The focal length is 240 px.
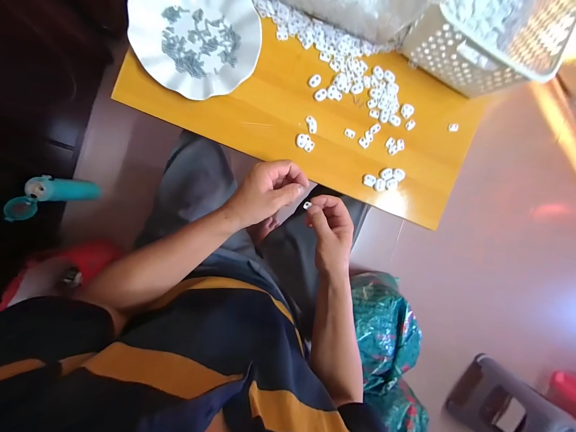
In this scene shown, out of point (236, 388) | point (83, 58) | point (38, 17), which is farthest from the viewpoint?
point (83, 58)

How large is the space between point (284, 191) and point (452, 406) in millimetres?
1366

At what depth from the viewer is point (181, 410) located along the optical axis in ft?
0.587

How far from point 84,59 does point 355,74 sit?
0.765m

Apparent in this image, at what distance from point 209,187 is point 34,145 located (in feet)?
1.821

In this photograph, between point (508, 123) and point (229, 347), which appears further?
point (508, 123)

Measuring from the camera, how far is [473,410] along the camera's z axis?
3.327ft

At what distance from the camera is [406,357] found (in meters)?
0.724

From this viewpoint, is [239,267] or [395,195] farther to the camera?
[239,267]

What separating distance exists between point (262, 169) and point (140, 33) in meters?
0.269

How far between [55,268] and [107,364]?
2.175ft

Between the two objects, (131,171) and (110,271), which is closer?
(110,271)

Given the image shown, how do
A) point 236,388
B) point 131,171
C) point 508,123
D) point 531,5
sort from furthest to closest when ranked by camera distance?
point 508,123, point 131,171, point 531,5, point 236,388

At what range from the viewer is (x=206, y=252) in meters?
0.370

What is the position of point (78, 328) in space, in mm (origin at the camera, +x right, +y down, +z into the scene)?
(-441, 237, 509)

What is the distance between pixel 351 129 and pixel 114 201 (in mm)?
886

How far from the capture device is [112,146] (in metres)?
0.853

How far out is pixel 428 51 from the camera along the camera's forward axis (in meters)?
0.388

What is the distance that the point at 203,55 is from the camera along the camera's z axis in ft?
1.243

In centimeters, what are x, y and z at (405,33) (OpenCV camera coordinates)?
(20.2, -31.4, 41.6)

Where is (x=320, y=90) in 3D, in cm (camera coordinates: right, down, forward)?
(5.4, -21.1, 40.8)

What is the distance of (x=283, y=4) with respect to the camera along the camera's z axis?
0.385m

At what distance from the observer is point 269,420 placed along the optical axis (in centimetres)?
22.2
